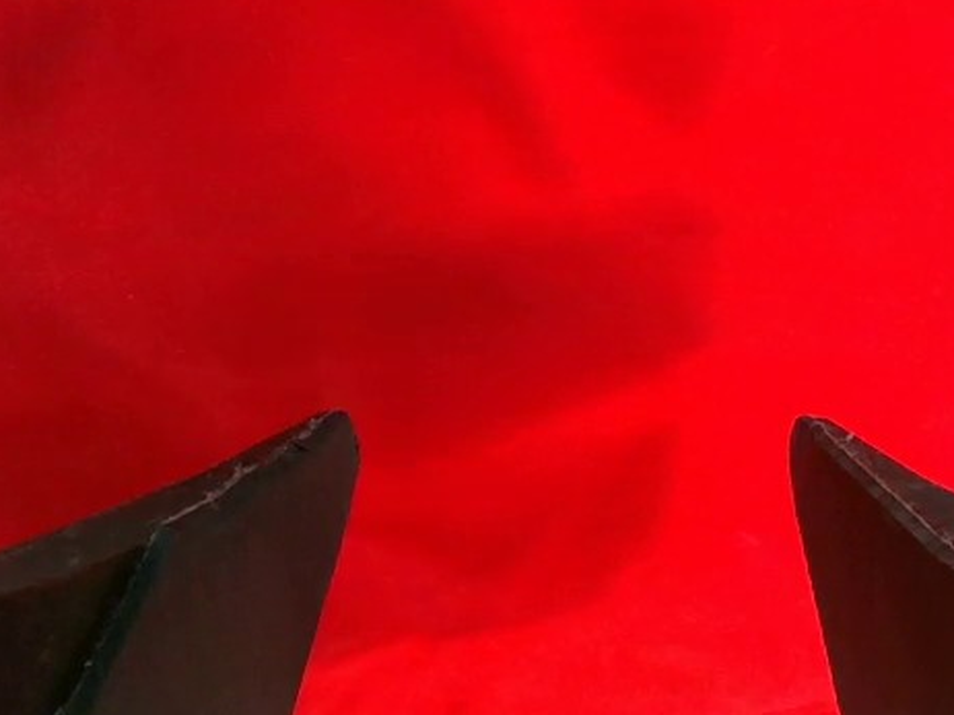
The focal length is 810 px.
Determine if the end effector, advanced 0.03 metres along its pointing direction, would still be short of the red fabric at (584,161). Reply YES or NO. -> YES
What's the lateral misalignment of the red fabric relative to the jaws in meters? -> That's 0.002 metres right.
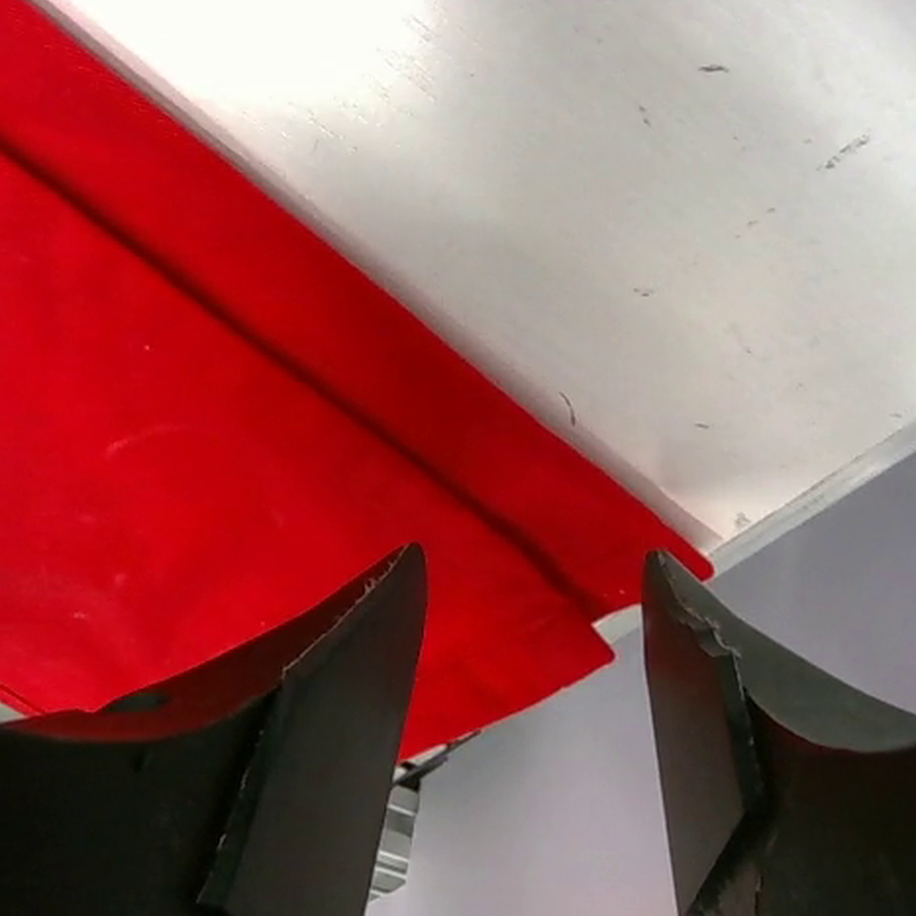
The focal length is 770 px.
Determine if the end effector, advanced 0.01 metres along its pointing direction, would still be short of the red cloth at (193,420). Reply YES or NO. -> YES
What's the lateral misalignment of the red cloth relative to the jaws in meters? -> That's 0.068 metres left.
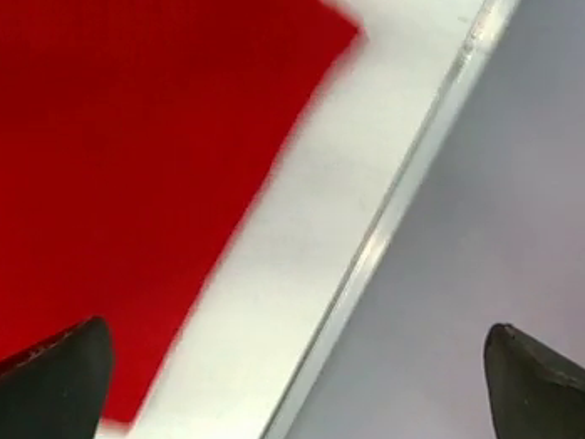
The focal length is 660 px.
Determine if the end effector, advanced 0.038 metres along its pointing direction, would still be short of the red fabric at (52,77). Reply YES or NO. -> YES
What's the lateral misalignment of the red fabric relative to the jaws in meters? -> That's 0.071 metres left.
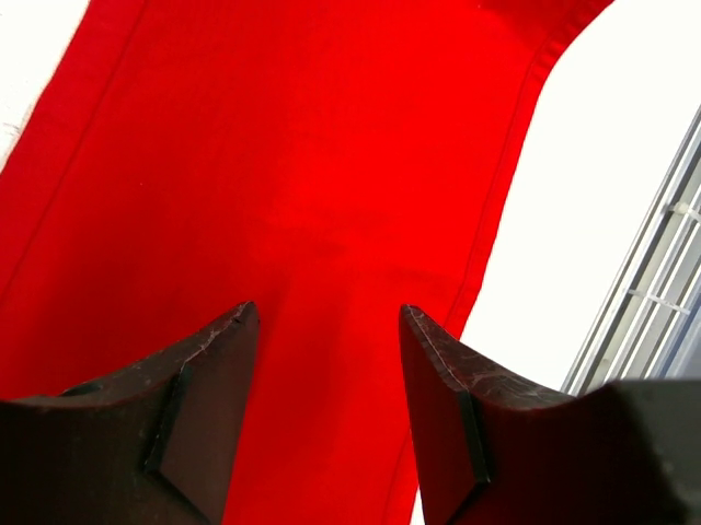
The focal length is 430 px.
Determine if the end effector, advanced 0.16 metres along its pointing direction, would still be short of the red fabric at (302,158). Reply YES or NO. -> NO
What's the lateral misalignment of the red fabric relative to the jaws in meters? -> That's 0.013 metres left.
